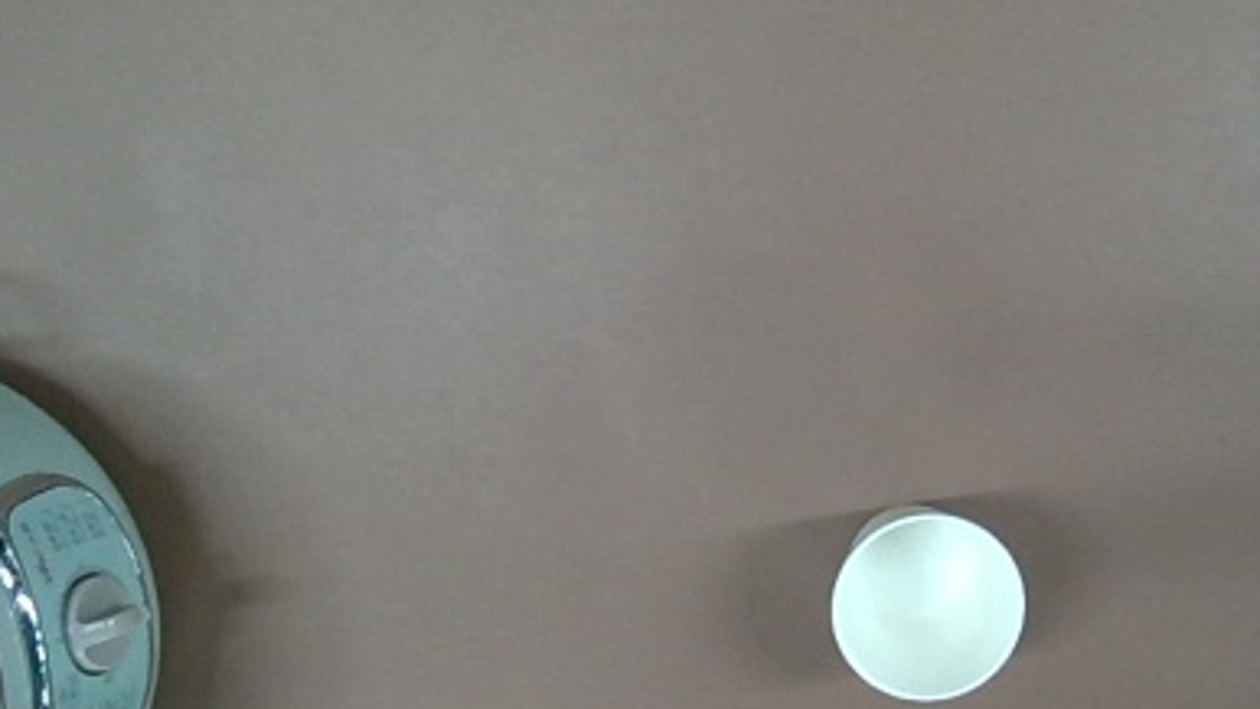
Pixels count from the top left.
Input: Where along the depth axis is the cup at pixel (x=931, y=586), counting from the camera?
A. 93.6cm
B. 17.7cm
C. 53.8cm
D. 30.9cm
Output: C
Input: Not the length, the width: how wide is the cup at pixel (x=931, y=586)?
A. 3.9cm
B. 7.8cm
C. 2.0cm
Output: B
